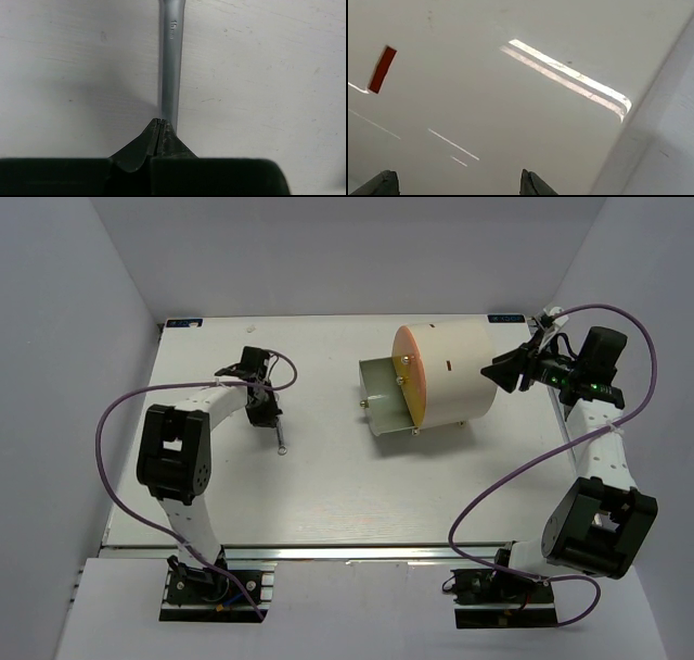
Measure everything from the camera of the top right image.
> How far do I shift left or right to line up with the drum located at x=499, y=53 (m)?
right 0.016 metres
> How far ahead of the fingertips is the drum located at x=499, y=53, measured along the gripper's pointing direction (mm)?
around 59 millimetres
